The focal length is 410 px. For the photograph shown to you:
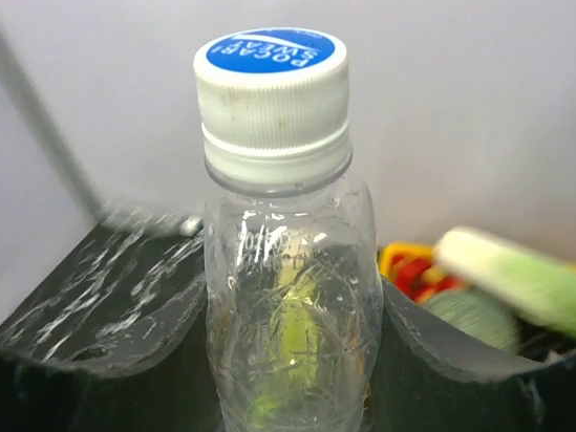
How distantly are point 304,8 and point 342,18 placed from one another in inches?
1.97

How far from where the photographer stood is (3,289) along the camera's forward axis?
79.8 cm

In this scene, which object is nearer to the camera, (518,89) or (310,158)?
(310,158)

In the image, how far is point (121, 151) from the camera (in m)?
0.84

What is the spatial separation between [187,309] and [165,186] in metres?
0.80

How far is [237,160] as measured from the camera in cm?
9.4

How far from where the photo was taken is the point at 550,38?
45.2 cm

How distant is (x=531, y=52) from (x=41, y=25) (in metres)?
0.73

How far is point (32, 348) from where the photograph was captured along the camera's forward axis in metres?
0.71

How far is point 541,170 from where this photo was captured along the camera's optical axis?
0.56 m

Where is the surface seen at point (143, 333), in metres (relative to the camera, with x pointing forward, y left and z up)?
(0.090, 0.032, -0.026)

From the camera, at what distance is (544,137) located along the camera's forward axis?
1.726 ft

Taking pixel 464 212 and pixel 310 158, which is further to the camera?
pixel 464 212

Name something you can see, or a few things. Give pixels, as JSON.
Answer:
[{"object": "blue-capped bottle", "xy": [286, 255]}]

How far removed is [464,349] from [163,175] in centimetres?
82.7

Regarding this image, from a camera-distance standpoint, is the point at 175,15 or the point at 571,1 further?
the point at 175,15

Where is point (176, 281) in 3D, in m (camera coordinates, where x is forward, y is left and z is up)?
(0.780, 0.210, -0.124)

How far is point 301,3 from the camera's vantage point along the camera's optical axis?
0.52 meters
